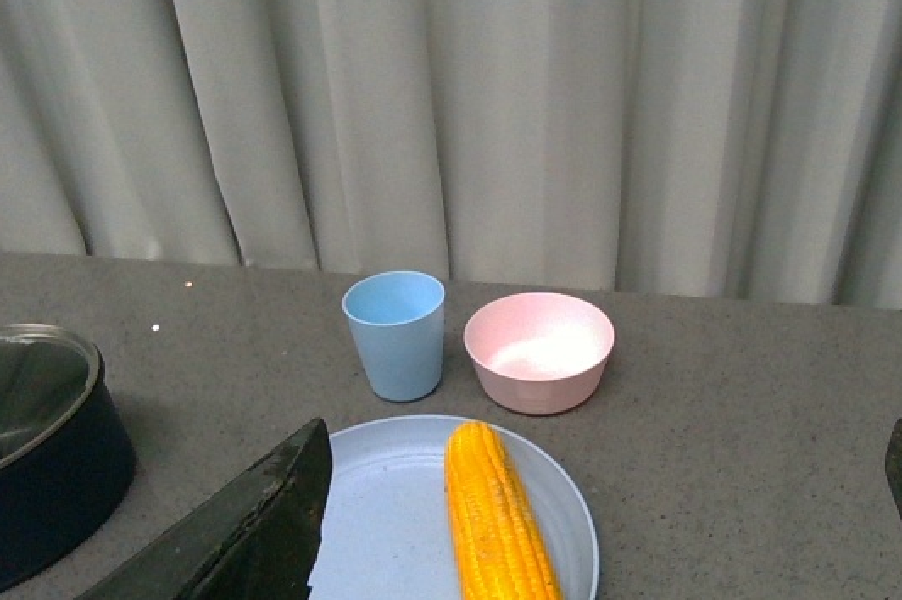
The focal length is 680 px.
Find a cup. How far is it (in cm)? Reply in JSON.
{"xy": [395, 334], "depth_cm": 49.0}
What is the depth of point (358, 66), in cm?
58.7
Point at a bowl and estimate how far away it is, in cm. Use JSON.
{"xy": [536, 351], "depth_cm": 58.6}
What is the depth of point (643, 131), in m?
0.631
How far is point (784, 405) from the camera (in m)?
0.532
